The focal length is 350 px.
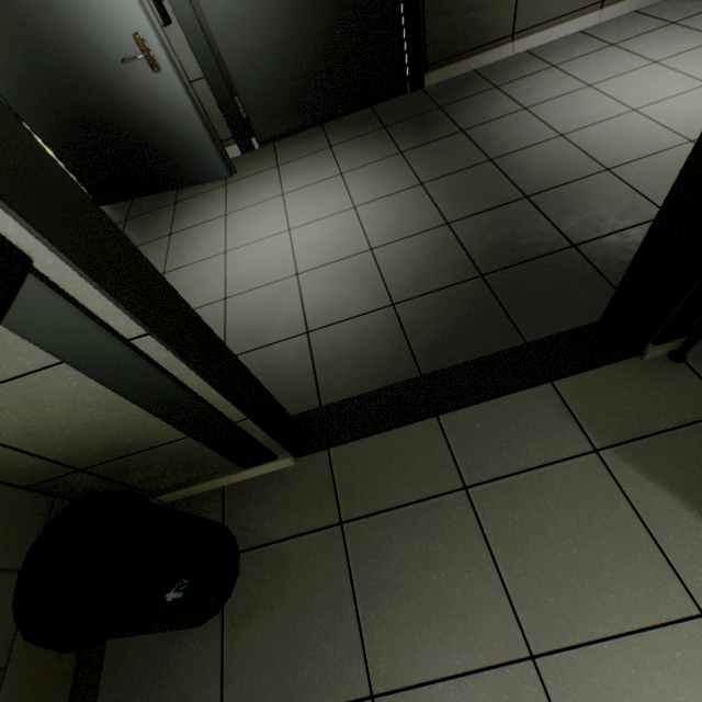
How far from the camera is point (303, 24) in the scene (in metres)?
2.82

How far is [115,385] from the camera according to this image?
2.94 ft

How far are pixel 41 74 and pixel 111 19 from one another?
77 centimetres

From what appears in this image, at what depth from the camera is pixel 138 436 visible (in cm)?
114

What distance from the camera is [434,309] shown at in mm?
1850

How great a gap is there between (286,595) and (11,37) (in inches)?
152

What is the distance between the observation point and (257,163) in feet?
10.7

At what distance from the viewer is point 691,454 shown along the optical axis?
123 centimetres

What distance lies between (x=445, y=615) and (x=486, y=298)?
137cm

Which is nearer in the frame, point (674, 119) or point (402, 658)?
point (402, 658)

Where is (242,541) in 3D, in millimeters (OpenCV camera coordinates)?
(-439, 774, 1427)

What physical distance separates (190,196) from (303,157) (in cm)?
110

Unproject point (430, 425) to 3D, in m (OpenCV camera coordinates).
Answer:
(0.34, 0.32, 1.51)

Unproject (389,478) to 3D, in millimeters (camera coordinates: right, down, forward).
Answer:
(158, 520, 1428)

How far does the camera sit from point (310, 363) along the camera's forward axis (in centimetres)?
184

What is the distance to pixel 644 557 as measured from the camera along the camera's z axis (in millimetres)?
1112

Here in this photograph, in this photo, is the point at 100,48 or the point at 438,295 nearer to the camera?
the point at 438,295

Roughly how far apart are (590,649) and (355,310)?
1.60 metres

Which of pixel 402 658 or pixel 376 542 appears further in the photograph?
pixel 376 542

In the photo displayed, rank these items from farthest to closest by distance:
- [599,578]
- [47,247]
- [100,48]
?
[100,48]
[599,578]
[47,247]

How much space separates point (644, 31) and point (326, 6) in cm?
268

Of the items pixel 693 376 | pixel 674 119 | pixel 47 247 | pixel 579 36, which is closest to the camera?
pixel 47 247

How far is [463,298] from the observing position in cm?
185
